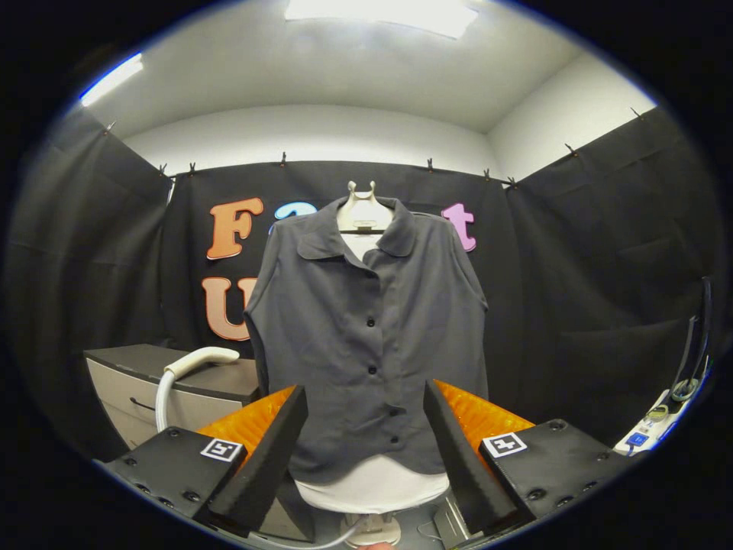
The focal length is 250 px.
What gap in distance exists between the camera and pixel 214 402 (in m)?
0.35

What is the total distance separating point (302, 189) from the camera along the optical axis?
1.17m

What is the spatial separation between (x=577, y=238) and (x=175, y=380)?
1.65 m

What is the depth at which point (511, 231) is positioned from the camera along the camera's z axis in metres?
1.23

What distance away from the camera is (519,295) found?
1134 millimetres

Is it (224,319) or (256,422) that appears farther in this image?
(224,319)

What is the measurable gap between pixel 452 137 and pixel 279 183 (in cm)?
194.9

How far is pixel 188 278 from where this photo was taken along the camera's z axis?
3.361 feet

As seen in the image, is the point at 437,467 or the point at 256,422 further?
the point at 437,467

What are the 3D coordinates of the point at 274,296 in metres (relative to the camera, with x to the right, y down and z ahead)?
(-0.172, 0.044, 0.444)

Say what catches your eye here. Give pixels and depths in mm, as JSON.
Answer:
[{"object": "small square black-and-white marker", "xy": [221, 449], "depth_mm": 55}]

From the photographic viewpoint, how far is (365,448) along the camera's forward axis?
0.37 m

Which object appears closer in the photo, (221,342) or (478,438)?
(478,438)

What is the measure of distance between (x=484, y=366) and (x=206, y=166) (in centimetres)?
169.1

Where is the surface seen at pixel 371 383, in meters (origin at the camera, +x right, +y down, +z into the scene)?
(0.009, 0.221, 0.406)

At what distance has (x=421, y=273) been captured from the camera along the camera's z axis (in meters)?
0.48

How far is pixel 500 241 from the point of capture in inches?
47.55

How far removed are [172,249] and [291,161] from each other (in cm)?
83.6
